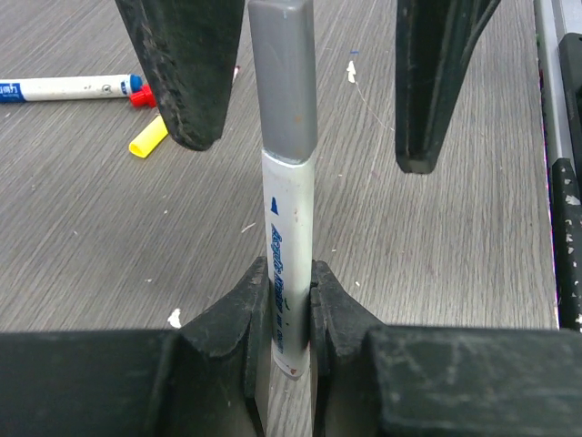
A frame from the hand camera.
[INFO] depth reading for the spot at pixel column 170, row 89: 8.2 centimeters
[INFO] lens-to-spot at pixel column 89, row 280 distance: 20.8 centimeters
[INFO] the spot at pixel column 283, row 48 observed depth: 7.1 centimeters
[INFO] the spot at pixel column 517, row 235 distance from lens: 23.2 centimeters
